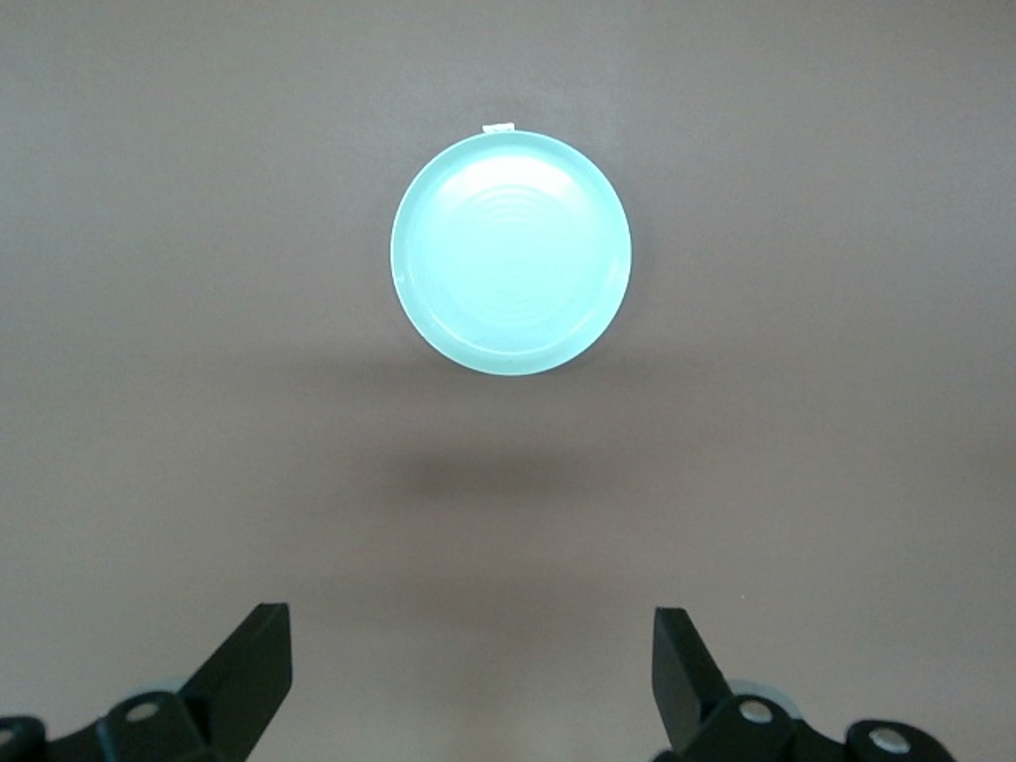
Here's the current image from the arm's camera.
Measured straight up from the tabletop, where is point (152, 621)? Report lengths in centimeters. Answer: approximately 0 centimeters
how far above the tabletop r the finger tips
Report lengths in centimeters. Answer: approximately 35 centimeters
